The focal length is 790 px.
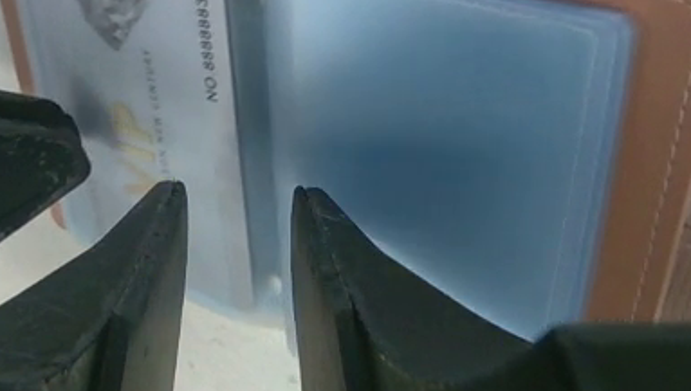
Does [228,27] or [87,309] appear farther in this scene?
[228,27]

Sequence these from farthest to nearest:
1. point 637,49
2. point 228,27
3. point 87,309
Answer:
point 228,27
point 637,49
point 87,309

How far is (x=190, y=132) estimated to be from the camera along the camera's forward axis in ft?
0.55

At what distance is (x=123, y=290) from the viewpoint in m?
0.09

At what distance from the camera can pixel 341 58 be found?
14.1 cm

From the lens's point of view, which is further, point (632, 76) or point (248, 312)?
point (248, 312)

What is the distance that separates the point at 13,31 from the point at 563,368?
18.7cm

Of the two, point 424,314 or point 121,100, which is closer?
point 424,314

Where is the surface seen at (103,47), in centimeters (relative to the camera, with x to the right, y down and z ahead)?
(-5.4, -3.3, 16.6)

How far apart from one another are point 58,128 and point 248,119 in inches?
1.73

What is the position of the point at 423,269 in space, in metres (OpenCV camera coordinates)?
(0.014, 0.014, 0.157)

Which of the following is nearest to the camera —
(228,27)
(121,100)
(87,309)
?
(87,309)

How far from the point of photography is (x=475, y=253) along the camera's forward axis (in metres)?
0.15

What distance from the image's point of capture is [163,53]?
15.8 cm

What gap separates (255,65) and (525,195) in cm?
5.6

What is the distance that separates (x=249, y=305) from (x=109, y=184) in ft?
0.15

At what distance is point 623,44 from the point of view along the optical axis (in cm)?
11.5

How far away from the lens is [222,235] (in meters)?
0.18

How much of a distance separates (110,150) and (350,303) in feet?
0.37

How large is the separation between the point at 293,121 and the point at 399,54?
3.1 centimetres

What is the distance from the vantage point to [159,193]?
0.13 m

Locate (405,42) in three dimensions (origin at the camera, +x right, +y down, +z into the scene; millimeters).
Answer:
(10, -26, 133)

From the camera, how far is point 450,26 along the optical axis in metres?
0.13
